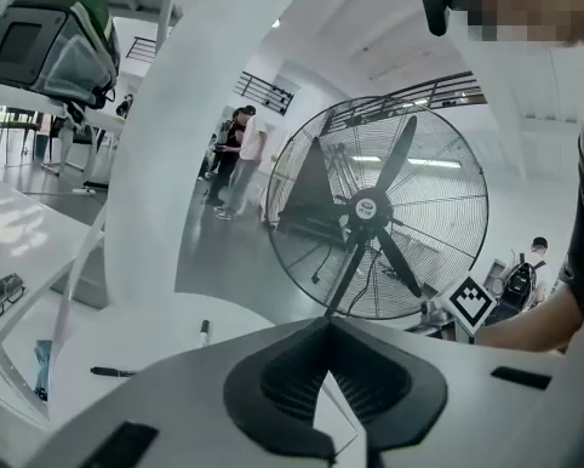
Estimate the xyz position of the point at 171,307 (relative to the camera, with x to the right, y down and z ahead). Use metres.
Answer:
(-0.293, 0.175, 0.399)

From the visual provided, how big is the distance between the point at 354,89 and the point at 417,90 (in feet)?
8.256

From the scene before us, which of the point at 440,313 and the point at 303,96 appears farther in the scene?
the point at 303,96

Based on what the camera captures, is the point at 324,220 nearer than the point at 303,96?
Yes

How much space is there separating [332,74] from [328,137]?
570.6 cm

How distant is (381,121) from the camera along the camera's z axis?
19.26 inches

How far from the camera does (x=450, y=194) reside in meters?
0.431

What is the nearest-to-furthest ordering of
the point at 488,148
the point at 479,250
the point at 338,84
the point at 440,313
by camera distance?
the point at 440,313, the point at 479,250, the point at 488,148, the point at 338,84

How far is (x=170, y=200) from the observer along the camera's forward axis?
1.743 feet

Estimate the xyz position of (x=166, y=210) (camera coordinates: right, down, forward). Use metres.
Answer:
(-0.396, -0.069, 0.533)

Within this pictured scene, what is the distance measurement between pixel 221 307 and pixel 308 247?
1.175 ft

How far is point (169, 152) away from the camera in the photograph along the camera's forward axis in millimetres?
465

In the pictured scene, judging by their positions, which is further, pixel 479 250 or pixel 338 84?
pixel 338 84

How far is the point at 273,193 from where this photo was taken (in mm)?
715

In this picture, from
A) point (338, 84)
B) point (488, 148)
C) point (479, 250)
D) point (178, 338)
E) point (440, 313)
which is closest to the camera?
point (440, 313)

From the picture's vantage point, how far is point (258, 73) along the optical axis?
4.211m

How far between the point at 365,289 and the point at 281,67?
6.170 metres

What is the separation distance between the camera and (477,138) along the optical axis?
1.460 meters

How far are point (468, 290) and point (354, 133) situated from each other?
0.557 metres

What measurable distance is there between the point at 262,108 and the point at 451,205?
578.2cm

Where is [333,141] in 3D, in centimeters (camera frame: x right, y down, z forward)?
(13.6, -32.1, 57.3)

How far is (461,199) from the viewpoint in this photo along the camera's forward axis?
41.3cm

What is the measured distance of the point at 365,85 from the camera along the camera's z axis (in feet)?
13.651
